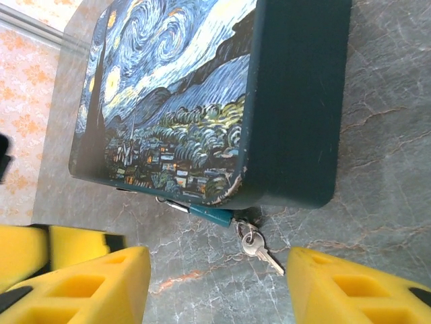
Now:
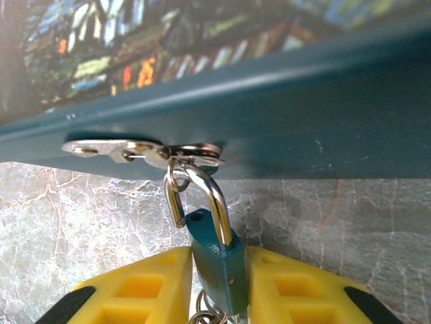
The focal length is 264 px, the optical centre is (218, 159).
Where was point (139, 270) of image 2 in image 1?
moved
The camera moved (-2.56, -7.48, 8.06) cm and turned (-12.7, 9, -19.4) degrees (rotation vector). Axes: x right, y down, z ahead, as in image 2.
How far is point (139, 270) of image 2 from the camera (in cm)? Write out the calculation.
In image 1: it moved, so can't triangulate
Estimated depth ≈ 7.2 cm
